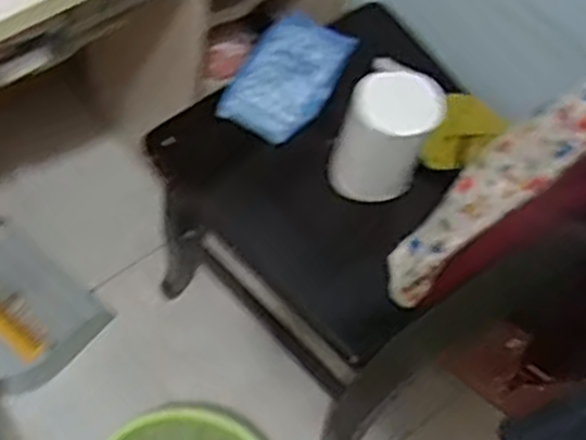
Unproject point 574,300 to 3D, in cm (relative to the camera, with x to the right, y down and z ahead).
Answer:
(24.5, 7.2, 76.8)

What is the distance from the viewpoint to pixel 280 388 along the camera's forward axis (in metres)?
1.364

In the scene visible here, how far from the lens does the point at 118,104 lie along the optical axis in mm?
1731

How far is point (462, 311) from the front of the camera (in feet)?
2.855

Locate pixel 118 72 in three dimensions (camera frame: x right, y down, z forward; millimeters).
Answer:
(-358, -303, 1671)

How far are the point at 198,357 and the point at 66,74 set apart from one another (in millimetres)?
688

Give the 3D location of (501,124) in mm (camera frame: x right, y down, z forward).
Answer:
(269, -124, 1133)

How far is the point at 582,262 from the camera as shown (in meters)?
0.723

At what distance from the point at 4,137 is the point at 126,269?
514 mm

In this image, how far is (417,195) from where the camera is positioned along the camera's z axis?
1.092 metres

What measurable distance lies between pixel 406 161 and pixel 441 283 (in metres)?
0.202

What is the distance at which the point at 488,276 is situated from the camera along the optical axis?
2.669ft

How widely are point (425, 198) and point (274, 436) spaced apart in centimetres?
50.8

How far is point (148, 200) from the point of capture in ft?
4.696

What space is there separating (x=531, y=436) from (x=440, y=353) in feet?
0.475

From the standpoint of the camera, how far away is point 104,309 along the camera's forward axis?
1.424 metres

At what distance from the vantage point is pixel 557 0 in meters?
1.289

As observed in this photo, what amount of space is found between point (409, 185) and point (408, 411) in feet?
1.325
